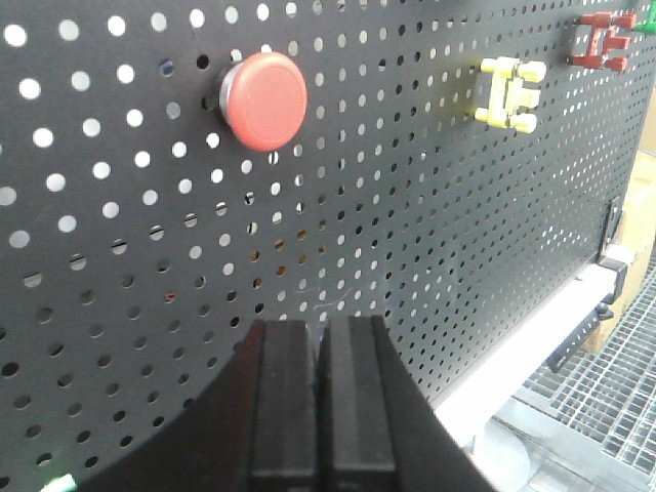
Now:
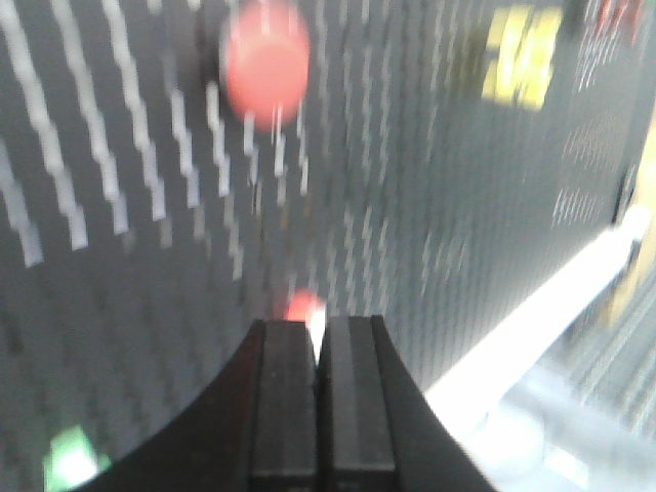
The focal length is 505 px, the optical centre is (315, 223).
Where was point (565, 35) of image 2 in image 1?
[555, 60]
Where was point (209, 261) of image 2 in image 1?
[204, 280]
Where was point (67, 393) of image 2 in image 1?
[56, 412]
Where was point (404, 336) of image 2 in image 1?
hidden
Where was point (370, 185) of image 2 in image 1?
[364, 206]
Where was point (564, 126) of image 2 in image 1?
[551, 151]
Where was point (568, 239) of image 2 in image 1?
[555, 262]
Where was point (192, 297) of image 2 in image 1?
[185, 316]
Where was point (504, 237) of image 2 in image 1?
[493, 259]
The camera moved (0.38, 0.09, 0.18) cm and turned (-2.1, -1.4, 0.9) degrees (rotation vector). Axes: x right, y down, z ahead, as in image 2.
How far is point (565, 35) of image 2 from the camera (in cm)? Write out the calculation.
In image 1: (555, 60)
Lens distortion: small
Corrected for the turn = (555, 60) rotated by (2.1, 1.4, -0.9) degrees = (571, 33)
Disparity in x = 571 - 565 = 6 px, too small to triangulate
Depth ≈ 41.7 cm
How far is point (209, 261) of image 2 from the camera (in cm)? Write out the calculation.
In image 1: (204, 280)
Lens distortion: small
Corrected for the turn = (204, 280) rotated by (2.1, 1.4, -0.9) degrees = (218, 263)
Disparity in x = 218 - 209 = 9 px, too small to triangulate
Depth ≈ 23.8 cm
